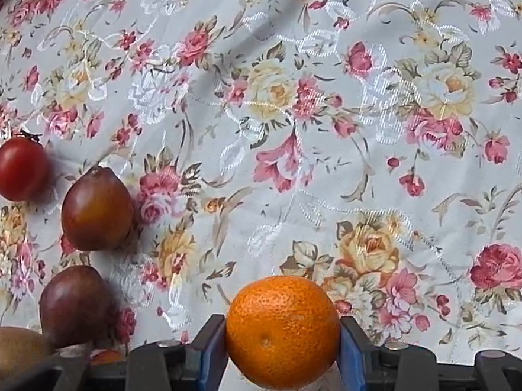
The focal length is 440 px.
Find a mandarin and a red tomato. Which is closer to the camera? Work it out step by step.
Mandarin: pixel (282, 322), depth ≈ 11.9 cm
Red tomato: pixel (19, 165), depth ≈ 19.8 cm
Comparison: 11.9 < 19.8
Closer to the camera: mandarin
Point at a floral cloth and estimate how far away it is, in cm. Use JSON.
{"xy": [384, 66], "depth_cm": 19.6}
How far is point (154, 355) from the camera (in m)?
0.088
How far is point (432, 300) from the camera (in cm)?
17.6
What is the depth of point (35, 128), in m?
0.226
